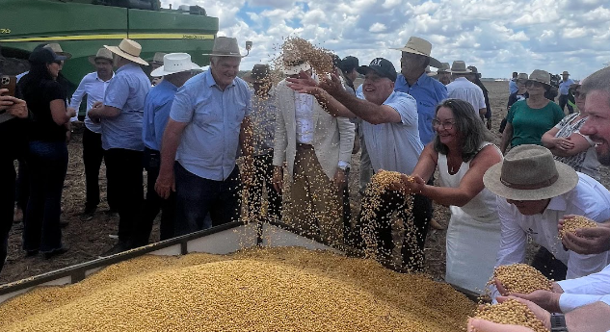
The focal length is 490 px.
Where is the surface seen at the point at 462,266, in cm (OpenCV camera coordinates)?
(97, 62, 304)

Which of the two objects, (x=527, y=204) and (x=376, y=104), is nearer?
(x=527, y=204)

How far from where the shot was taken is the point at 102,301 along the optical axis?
2.15 metres

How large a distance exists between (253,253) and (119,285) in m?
0.86

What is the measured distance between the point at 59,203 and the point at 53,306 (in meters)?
2.11

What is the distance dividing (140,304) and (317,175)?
206cm

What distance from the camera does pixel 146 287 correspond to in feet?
7.20

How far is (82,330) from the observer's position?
6.31 feet

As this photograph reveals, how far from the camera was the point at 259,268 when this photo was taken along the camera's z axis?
233 cm

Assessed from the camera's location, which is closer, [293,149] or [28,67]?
[293,149]

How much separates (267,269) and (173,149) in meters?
1.59

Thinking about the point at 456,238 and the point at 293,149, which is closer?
the point at 456,238

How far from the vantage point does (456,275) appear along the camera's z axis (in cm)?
307

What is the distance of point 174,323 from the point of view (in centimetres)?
189

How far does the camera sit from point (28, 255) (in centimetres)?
427

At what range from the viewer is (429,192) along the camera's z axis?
2.79m

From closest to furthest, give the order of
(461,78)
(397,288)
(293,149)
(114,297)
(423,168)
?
(114,297) → (397,288) → (423,168) → (293,149) → (461,78)

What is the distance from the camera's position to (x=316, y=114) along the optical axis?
3799 mm

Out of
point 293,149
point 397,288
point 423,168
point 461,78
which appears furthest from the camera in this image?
point 461,78

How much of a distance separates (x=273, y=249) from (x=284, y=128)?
1.16m

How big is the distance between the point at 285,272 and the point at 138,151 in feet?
8.57

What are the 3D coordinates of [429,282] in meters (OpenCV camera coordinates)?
(0.68, 0.64, 2.69)

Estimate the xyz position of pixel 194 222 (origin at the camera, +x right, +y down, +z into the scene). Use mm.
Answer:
(-824, 423, 3656)
